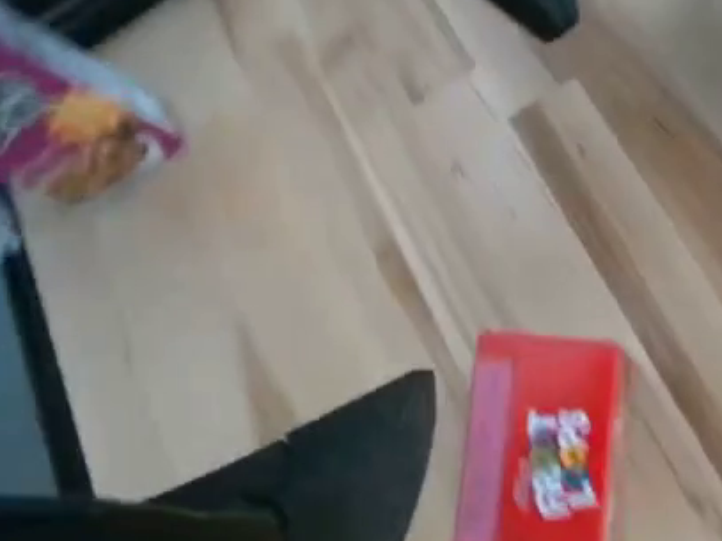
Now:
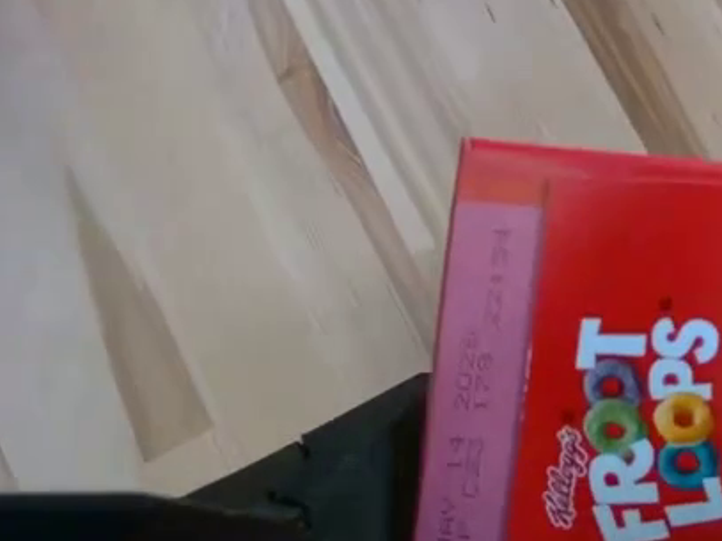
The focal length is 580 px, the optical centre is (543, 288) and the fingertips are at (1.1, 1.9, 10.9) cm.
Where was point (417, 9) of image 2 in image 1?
[456, 188]
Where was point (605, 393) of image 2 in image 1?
[539, 444]
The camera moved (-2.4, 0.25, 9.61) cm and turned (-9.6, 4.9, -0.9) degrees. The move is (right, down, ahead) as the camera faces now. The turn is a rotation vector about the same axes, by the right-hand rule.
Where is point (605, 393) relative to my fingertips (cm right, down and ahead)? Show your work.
Same point in image 1: (539, 444)
Lens distortion: small
Without the rotation = (539, 444) rotated by (9.6, -4.9, 0.9) degrees = (488, 343)
Parallax in x = 488 − 605 = -117 px
Pixels from centre = 488 − 543 = -55 px
Depth = (focal length × move right − pixels from centre × move ahead) ÷ parallax = (580 × (-2.4) − (-55) × 9.61) ÷ (-117) = (-1392 − (-528.55)) ÷ (-117) = -863.45 ÷ (-117) = 7.4 cm
Right of the camera = (x − centre x) × depth ÷ focal length = (605 − 543) × 7.4 ÷ 580 = 0.8 cm
Down from the camera = (y − centre y) × depth ÷ focal length = (393 − 288) × 7.4 ÷ 580 = 1.3 cm
From the fingertips = (right, down, depth) − fingertips = (0.8, 1.3, 7.4) − (1.1, 1.9, 10.9) = (-0.3, -0.6, -3.5) cm
Between the fingers? maybe
